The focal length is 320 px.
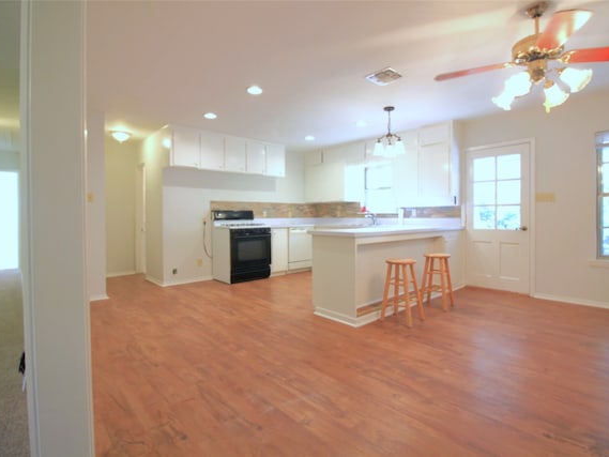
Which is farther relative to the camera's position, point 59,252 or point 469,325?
point 469,325

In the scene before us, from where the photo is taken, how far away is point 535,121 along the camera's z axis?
4.17 m

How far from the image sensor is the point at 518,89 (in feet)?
7.19

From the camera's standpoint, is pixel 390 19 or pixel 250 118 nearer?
pixel 390 19

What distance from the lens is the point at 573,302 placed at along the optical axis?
3.92 meters

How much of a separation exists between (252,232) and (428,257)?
2.91 m

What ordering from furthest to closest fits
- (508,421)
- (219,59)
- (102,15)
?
1. (219,59)
2. (102,15)
3. (508,421)

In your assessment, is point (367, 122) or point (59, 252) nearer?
point (59, 252)

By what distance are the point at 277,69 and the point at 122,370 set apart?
2.79m

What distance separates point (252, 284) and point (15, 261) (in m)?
5.80

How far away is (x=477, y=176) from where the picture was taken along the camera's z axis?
475 cm

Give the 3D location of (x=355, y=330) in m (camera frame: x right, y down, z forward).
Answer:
(0.49, 0.97, 3.08)

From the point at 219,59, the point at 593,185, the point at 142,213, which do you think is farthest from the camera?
the point at 142,213

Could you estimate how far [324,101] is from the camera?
385 centimetres

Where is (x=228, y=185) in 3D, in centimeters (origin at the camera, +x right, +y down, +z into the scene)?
(-139, -79, 596)

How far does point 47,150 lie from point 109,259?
5725 mm

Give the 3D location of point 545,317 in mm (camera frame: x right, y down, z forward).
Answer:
(2591, 954, 3400)

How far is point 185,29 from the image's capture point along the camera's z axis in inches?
93.4

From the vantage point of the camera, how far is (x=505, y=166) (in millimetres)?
4463

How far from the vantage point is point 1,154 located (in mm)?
6903

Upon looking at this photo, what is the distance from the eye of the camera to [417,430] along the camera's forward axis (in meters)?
1.66

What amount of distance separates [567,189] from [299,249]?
420cm

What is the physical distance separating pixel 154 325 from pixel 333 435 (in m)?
2.36
